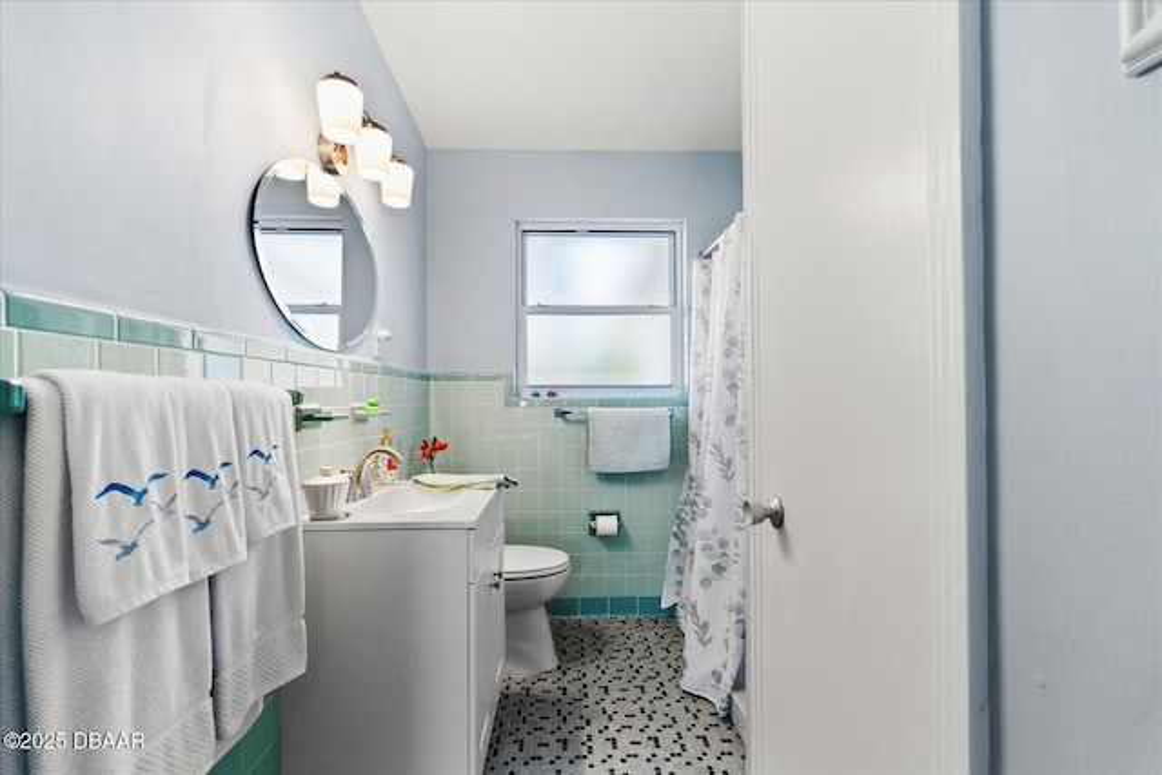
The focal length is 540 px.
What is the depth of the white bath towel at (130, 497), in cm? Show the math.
Edges: (55, 369), (99, 625)
True size ≈ 31.7 cm
Size in pixels = √((99 - 55)² + (625 - 369)²) = 260 px
Depth = focal length × true size / size in pixels = 540 × 31.7 / 260 = 65.8 cm
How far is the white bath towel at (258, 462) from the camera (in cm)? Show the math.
Edges: (256, 381), (278, 533)
True size ≈ 26.8 cm
Size in pixels = √((278 - 256)² + (533 - 381)²) = 154 px
Depth = focal length × true size / size in pixels = 540 × 26.8 / 154 = 94.0 cm
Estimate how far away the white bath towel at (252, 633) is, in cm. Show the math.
Edges: (298, 526), (223, 740)
True size ≈ 38.5 cm
Size in pixels = √((298 - 223)² + (740 - 526)²) = 227 px
Depth = focal length × true size / size in pixels = 540 × 38.5 / 227 = 91.6 cm
